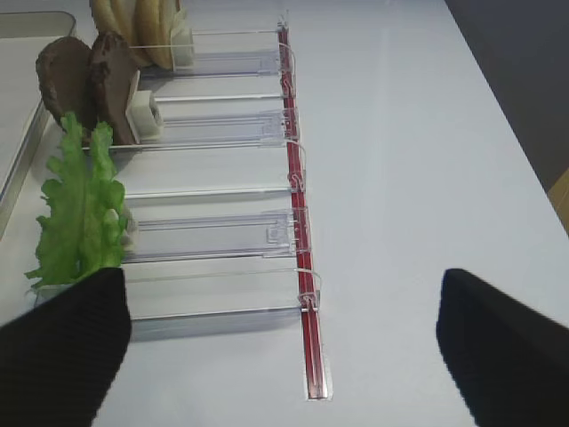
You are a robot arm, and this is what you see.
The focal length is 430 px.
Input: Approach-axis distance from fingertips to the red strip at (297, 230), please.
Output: about 202 mm
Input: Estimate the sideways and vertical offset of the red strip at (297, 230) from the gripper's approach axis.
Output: right 10 mm, down 79 mm
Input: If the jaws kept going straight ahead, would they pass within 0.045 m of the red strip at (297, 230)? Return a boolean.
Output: false
